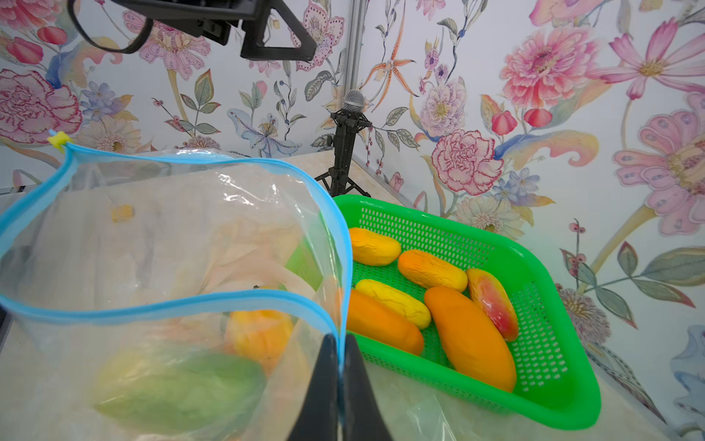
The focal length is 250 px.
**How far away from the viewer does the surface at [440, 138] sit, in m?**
0.558 m

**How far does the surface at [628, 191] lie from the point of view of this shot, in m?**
0.333 m

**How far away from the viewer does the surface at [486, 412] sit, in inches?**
12.5 in

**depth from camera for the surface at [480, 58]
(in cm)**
45.1 cm

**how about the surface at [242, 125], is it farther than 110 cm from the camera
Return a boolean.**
False

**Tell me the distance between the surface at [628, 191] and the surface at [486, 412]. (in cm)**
33.4 cm

